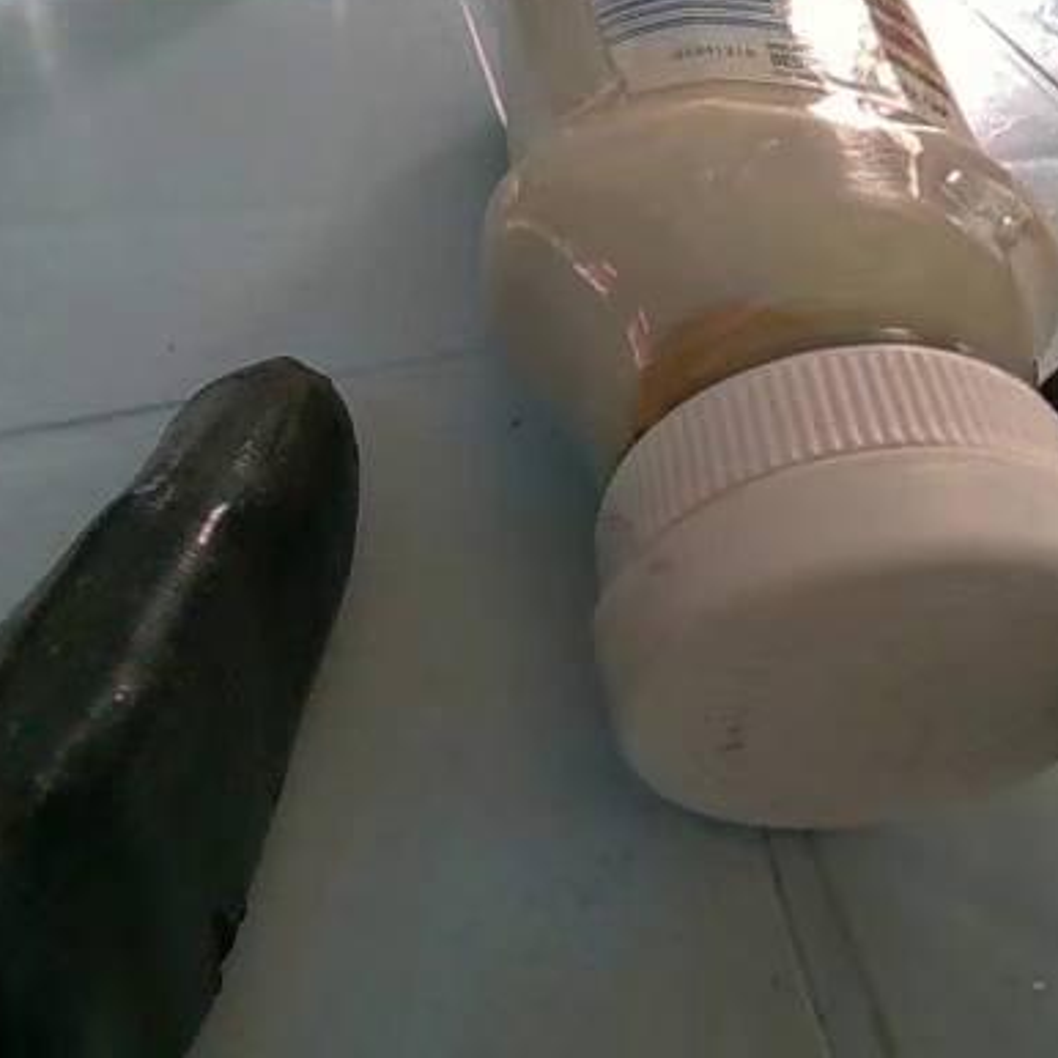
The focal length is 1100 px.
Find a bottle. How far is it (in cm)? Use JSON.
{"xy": [768, 278], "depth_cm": 8.3}
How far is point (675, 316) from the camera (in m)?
0.084
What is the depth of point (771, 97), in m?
0.095
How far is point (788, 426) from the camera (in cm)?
7.1
